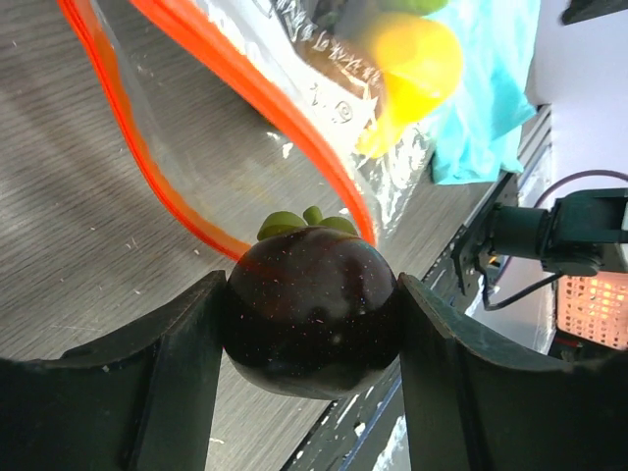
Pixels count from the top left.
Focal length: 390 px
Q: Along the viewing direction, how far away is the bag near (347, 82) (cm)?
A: 17.8 centimeters.
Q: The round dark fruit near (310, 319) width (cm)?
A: 5.7 centimeters
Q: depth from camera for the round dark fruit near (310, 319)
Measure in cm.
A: Depth: 11.0 centimeters.
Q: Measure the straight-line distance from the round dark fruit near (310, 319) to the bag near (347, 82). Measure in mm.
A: My estimate is 118 millimeters.
